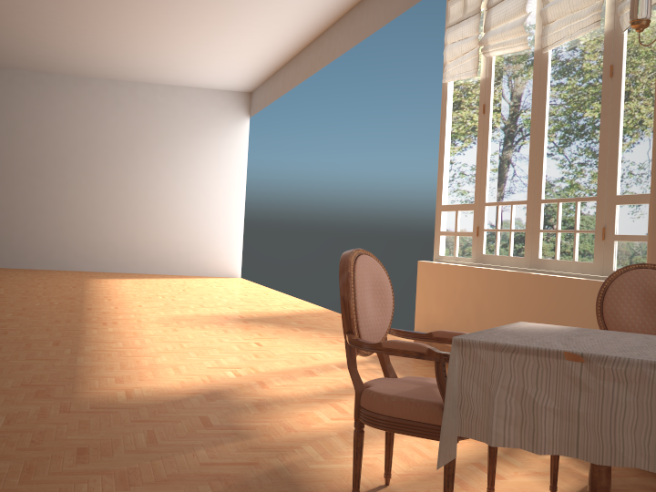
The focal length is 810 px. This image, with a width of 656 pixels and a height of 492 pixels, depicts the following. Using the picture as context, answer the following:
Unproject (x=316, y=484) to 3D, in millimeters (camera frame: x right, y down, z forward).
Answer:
(-46, 932, 3197)

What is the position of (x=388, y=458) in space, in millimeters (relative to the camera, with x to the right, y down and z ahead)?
(237, 840, 3239)

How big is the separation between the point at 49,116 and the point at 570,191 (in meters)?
13.1

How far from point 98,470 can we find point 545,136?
390 cm

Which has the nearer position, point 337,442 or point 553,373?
point 553,373

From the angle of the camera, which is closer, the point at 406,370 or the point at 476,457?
the point at 476,457

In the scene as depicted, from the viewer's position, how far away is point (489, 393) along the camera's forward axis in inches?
98.0

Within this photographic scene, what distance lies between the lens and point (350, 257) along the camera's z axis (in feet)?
10.0

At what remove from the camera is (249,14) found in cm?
1106

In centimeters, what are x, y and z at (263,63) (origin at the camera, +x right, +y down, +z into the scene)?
(-114, -325, 1424)

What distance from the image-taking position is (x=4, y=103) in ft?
52.1

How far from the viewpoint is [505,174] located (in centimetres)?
627

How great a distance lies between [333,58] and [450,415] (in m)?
9.33

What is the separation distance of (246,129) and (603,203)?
12.9m

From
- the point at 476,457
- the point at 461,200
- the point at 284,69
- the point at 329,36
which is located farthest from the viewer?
the point at 284,69

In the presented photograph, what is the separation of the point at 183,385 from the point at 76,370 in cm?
82

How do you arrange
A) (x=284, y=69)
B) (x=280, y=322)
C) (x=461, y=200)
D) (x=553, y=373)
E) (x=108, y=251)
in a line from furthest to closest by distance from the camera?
(x=108, y=251), (x=284, y=69), (x=280, y=322), (x=461, y=200), (x=553, y=373)

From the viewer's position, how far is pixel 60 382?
486cm

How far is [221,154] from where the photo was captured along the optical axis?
17130 mm

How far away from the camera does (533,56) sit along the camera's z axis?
5940 mm

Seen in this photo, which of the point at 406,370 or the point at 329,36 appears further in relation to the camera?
the point at 329,36

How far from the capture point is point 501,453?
12.7 feet

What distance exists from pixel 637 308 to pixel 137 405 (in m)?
2.56
